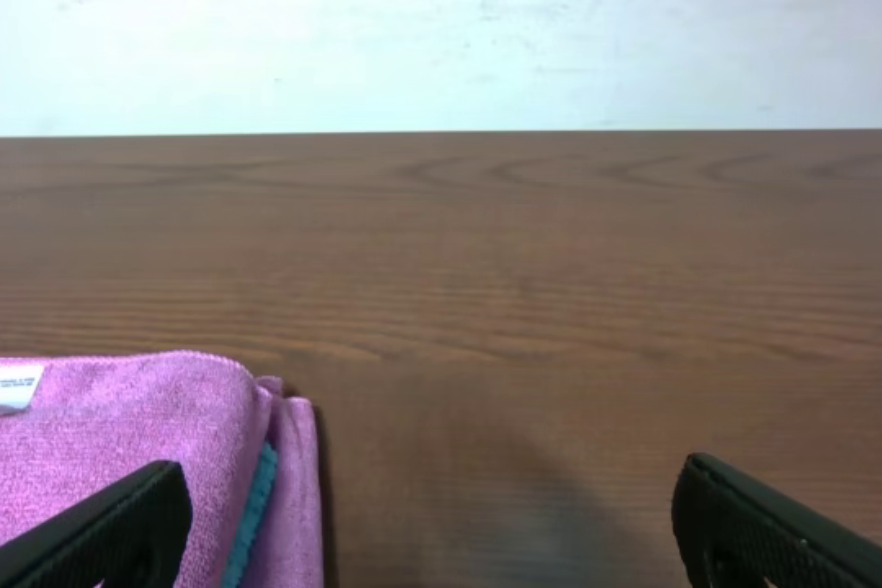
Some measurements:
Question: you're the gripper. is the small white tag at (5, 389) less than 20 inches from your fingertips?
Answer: yes

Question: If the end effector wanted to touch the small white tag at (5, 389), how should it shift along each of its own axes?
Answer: 6.2 inches to the left, 1.9 inches down, 3.6 inches forward

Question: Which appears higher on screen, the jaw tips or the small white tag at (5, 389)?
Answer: the small white tag at (5, 389)

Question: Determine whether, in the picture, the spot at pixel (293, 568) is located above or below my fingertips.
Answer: below

